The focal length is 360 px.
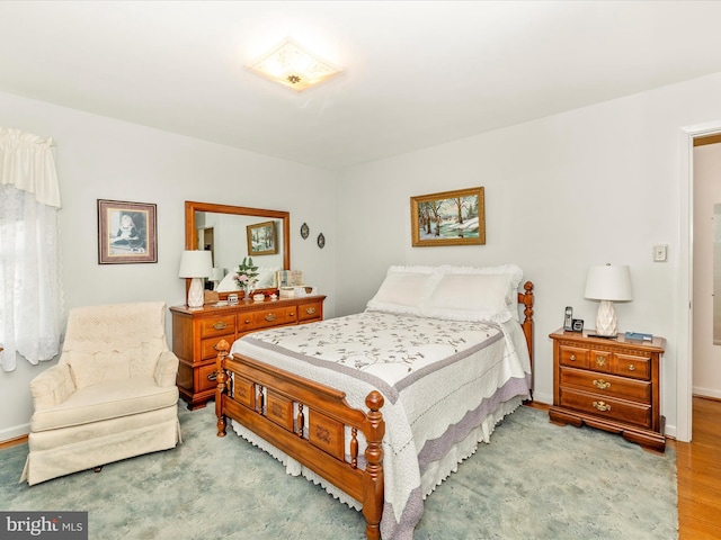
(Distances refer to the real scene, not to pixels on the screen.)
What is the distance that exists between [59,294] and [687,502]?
4450mm

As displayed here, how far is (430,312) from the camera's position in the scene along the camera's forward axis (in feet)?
10.8

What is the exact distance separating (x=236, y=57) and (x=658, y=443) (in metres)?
3.72

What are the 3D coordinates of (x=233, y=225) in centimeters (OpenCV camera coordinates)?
(-143, -50, 403)

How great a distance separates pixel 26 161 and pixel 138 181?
783 mm

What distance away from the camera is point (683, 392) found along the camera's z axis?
2.61 m

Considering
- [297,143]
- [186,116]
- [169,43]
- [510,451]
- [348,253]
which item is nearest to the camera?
[169,43]

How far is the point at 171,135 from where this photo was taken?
3.52 metres

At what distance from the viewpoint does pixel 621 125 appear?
2848 millimetres

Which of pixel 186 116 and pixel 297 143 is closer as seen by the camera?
pixel 186 116

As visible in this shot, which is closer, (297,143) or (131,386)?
(131,386)

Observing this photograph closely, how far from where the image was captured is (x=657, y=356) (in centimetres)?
243

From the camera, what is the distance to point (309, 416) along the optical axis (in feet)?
6.51

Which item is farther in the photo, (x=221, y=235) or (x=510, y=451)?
(x=221, y=235)

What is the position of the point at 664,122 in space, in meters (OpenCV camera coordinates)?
(2.27, -1.11, 2.67)

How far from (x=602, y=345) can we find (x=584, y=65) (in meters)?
1.95

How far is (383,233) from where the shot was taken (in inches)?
179

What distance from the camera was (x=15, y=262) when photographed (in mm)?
2656

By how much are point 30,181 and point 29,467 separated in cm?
198

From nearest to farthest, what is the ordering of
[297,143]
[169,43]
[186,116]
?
1. [169,43]
2. [186,116]
3. [297,143]

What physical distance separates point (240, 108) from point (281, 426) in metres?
2.48

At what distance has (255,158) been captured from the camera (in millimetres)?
4230

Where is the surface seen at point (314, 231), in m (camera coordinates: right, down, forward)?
(-0.63, -0.53, 4.91)
